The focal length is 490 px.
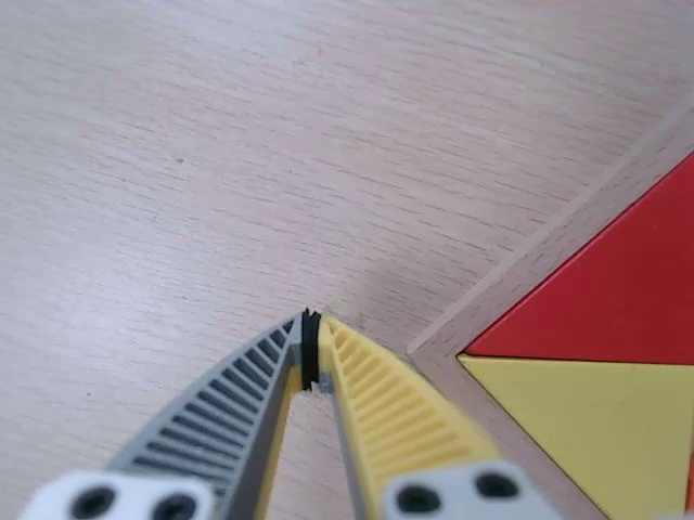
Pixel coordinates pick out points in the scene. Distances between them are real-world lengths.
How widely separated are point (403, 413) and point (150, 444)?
0.148 feet

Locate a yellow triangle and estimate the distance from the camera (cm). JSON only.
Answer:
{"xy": [586, 417], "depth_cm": 14.5}

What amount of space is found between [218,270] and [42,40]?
85mm

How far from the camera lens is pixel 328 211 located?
0.147 m

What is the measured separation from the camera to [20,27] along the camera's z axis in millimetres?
145

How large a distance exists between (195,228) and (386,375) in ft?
0.252

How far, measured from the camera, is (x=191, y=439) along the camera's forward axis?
0.084 meters

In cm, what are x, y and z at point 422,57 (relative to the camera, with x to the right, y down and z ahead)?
(2.5, -5.6, 14.3)

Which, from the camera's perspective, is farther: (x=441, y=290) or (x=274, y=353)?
(x=441, y=290)

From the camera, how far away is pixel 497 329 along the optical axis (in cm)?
14.4

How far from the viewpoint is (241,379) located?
10.0 cm

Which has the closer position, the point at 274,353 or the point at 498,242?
the point at 274,353

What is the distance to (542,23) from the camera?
0.142 m

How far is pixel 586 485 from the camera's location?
0.148 metres

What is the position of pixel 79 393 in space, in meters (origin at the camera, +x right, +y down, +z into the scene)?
(-0.080, 0.044, 0.154)

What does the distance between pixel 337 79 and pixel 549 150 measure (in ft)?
0.213

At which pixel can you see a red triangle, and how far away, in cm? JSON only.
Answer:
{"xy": [606, 282], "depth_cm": 14.2}

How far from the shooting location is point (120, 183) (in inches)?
5.82
